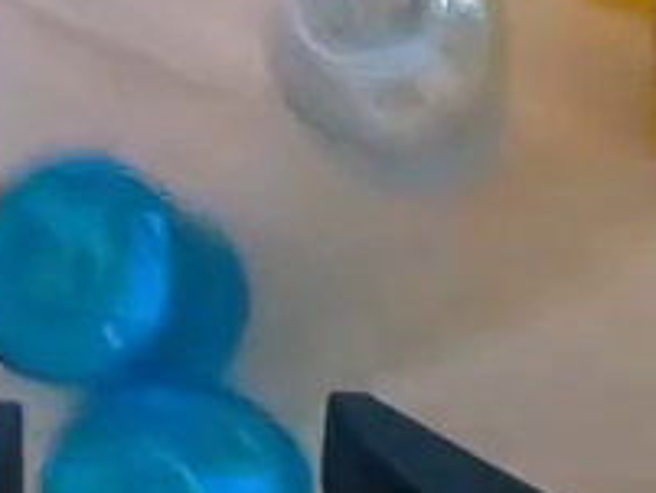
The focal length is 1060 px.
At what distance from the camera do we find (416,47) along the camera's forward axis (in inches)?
10.18

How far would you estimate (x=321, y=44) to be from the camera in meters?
0.26

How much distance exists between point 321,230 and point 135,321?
100 millimetres

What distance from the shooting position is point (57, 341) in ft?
0.85

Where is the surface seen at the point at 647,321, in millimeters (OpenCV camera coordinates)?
(88, 22, 332)

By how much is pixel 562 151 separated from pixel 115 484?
0.17m

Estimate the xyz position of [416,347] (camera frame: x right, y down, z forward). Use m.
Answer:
(0.025, 0.031, 0.341)

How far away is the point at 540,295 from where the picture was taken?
0.34 metres

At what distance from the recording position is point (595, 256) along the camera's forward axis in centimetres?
33.7

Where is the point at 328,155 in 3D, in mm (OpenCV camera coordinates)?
(-2, -29, 354)

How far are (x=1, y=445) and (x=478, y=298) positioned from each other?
0.26 meters

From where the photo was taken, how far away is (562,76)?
0.35 meters

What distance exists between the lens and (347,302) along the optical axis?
34.6 cm

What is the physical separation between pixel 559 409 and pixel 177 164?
0.14 metres

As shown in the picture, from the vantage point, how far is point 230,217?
35.6 cm

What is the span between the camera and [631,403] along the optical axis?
1.081ft
